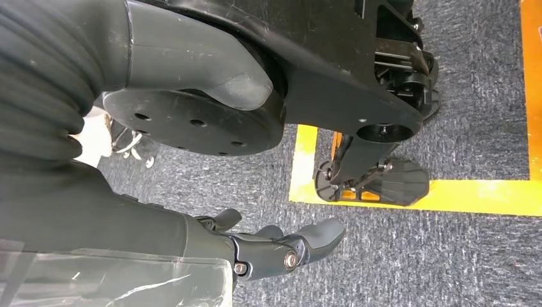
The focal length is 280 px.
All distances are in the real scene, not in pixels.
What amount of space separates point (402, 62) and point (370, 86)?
0.184ft

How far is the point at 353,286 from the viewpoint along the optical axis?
0.664m

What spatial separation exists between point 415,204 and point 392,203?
50mm

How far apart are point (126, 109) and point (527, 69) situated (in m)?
0.793

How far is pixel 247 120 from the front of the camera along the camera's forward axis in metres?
0.165

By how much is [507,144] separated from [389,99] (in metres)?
0.539

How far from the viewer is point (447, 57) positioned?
69.5 centimetres

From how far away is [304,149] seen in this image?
0.860 m

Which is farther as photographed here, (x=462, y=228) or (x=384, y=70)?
(x=462, y=228)

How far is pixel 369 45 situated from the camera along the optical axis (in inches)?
8.27

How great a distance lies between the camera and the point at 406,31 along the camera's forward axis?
0.836ft

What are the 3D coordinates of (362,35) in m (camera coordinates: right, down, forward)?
(0.070, -0.092, 0.208)

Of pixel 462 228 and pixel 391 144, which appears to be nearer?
pixel 391 144

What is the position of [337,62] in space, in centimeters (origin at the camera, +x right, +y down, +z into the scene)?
(4.6, -6.4, 18.8)

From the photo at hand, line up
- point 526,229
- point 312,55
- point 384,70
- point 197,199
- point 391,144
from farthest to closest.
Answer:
point 197,199, point 526,229, point 391,144, point 384,70, point 312,55

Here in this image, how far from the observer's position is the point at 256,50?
0.165m

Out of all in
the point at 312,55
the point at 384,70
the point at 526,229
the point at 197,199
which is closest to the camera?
the point at 312,55

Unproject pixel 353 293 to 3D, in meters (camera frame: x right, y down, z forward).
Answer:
(0.200, 0.328, 0.659)

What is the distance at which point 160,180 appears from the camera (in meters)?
1.256

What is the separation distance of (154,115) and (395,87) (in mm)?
209

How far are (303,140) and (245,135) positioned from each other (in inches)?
27.78

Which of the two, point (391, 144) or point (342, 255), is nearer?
point (391, 144)

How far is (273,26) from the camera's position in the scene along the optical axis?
16.1cm
